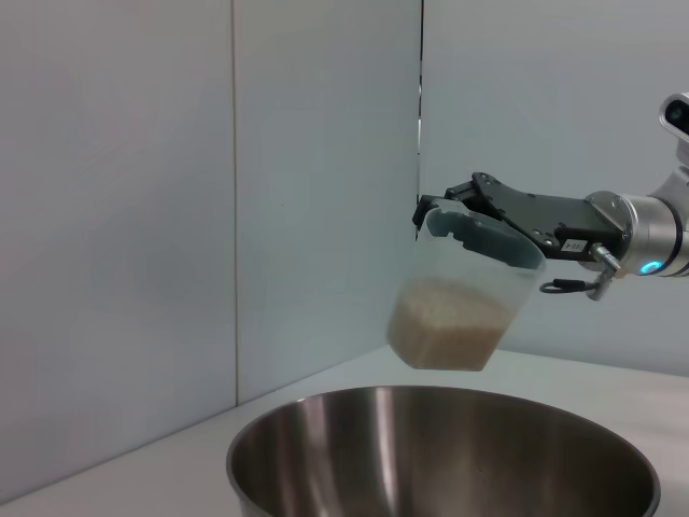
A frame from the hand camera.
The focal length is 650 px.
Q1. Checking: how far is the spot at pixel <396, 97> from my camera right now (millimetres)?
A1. The spot at pixel <396, 97> sits about 906mm away.

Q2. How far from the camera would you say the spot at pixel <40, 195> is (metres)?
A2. I'd say 0.480m.

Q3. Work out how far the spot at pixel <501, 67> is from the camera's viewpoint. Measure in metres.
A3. Estimated at 0.902m.

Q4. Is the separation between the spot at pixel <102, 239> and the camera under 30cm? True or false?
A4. False

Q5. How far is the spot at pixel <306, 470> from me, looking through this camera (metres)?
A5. Estimated at 0.420m.

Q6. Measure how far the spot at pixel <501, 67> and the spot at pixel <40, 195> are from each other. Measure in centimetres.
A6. Approximately 64.7cm.

